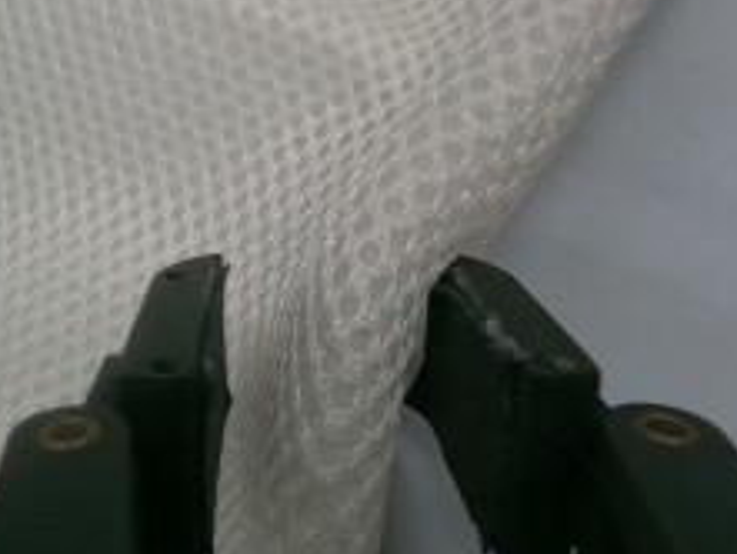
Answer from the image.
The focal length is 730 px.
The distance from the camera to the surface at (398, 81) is 11 centimetres.
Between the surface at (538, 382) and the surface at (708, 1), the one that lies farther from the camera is the surface at (708, 1).
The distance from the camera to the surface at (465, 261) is 10 centimetres.
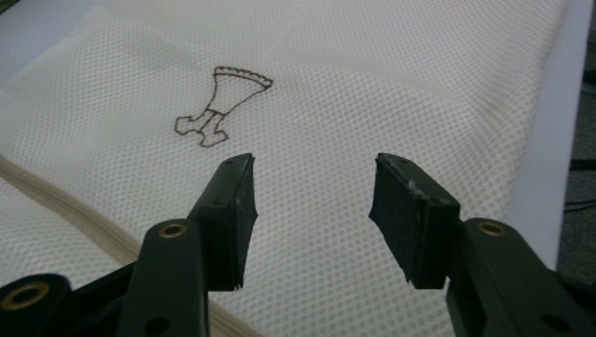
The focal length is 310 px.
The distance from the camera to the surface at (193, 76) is 25 centimetres.
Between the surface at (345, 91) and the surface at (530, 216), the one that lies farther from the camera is the surface at (345, 91).
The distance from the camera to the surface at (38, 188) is 21 centimetres.
